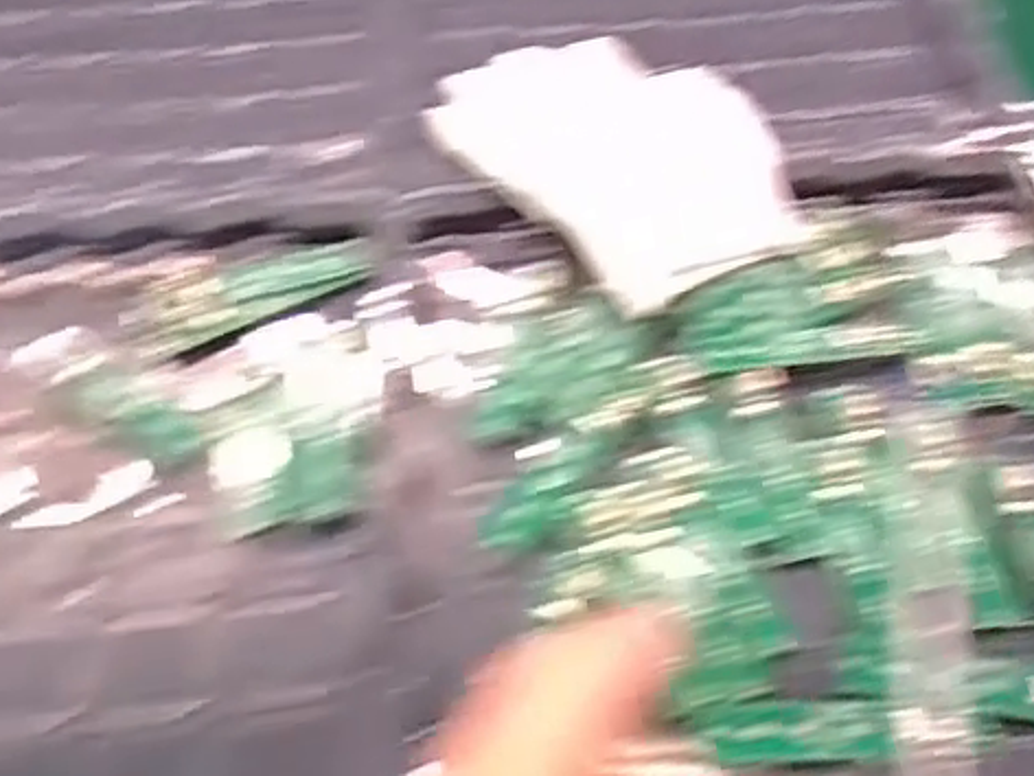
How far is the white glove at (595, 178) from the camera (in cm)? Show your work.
Edge pixels: (517, 49), (756, 261)
Actual size ≈ 13.8 cm
Size in the image = sqrt((756 - 517)^2 + (261 - 49)^2) = 319 px
Focal length ≈ 1240 px
Depth = focal length * actual size / size in the image = 1240 * 13.8 / 319 = 53.6 cm
